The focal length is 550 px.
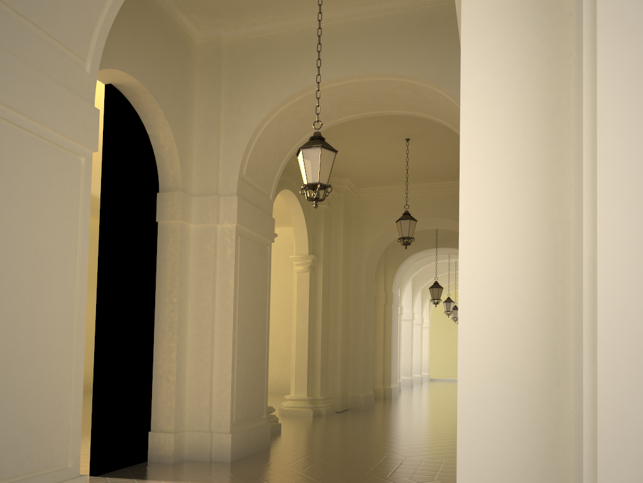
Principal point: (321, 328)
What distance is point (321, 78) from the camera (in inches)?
316

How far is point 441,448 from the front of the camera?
975cm

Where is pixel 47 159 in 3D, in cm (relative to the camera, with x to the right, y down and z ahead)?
(-242, -150, 486)

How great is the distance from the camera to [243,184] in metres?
8.58

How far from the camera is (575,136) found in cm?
265

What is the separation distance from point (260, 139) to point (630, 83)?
694 cm

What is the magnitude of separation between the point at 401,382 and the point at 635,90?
23.9 metres

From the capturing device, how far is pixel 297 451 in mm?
9199

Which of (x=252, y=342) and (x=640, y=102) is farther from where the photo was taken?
(x=252, y=342)

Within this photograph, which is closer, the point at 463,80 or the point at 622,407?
the point at 622,407

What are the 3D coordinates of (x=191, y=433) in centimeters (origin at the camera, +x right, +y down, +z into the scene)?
(-196, 155, 826)

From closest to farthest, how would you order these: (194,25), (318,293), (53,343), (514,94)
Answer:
(514,94)
(53,343)
(194,25)
(318,293)

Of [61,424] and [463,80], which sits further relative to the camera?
[61,424]

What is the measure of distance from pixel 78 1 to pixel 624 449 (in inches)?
221

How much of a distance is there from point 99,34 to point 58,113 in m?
1.03

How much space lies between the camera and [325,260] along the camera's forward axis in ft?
50.0

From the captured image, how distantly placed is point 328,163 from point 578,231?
412 cm

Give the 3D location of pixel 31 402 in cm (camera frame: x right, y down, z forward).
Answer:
(-249, 63, 471)

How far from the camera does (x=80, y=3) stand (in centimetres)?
502

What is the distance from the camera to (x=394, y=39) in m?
7.73

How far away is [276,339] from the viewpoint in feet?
72.4

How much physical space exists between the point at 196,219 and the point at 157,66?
7.04ft

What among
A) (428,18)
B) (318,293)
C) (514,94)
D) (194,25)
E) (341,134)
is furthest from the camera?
(318,293)
